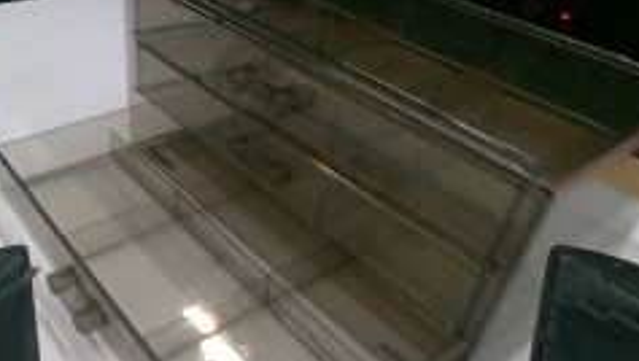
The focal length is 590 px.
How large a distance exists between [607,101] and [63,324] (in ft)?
0.798

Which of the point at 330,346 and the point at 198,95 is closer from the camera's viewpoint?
the point at 330,346

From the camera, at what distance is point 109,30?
1.625 feet

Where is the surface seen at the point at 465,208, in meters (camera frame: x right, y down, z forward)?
(0.045, 0.009, 0.192)

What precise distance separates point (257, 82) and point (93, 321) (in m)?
0.117

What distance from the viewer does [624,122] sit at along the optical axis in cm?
25.7

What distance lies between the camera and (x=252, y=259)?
10.92 inches

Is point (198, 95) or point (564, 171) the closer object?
point (564, 171)

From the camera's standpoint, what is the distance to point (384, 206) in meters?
0.213

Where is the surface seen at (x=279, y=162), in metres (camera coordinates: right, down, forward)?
(-0.018, -0.007, 0.249)

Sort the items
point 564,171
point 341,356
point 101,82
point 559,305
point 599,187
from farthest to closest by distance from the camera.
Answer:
point 101,82 > point 341,356 > point 599,187 > point 564,171 > point 559,305

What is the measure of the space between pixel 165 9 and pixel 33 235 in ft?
0.416

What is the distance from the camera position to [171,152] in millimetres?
312

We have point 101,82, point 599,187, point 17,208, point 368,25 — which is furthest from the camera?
point 101,82

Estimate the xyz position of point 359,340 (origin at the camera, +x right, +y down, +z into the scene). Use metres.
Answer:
(0.016, 0.067, 0.243)

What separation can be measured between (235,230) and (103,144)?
3.99 inches

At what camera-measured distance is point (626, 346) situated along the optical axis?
0.253ft

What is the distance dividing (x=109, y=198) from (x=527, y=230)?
0.212 m

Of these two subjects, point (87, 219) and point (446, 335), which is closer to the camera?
point (446, 335)

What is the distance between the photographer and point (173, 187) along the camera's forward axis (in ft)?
1.024

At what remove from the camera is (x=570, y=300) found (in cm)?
8.7

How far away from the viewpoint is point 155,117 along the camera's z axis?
1.036 feet

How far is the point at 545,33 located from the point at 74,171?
0.809ft
